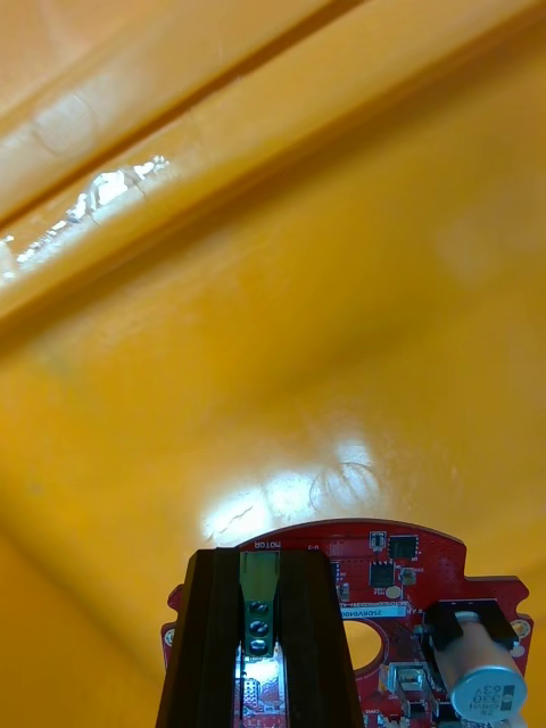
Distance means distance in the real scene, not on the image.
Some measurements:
What's the length of the vector from point (357, 203) to point (47, 564)? A rough figure will do. Answer in a sentence.
Answer:
My estimate is 21 centimetres.
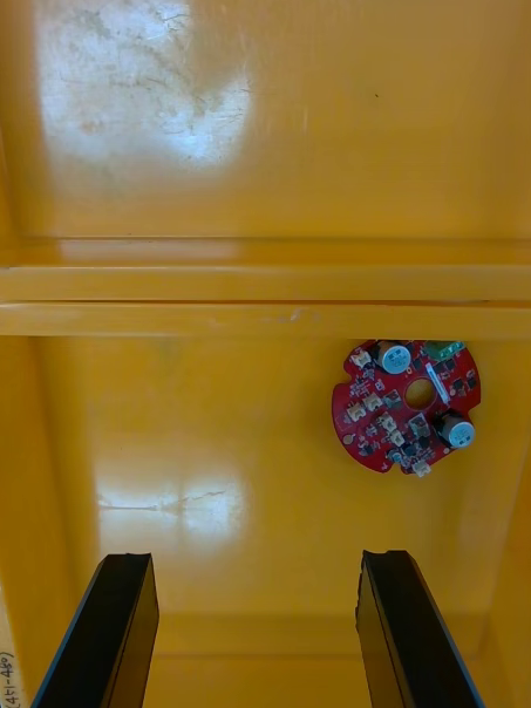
What's the length of the vector from the circuit board at (406, 406) to point (475, 290)? A rough figure will do. Answer in a sentence.
Answer:
My estimate is 9 centimetres.
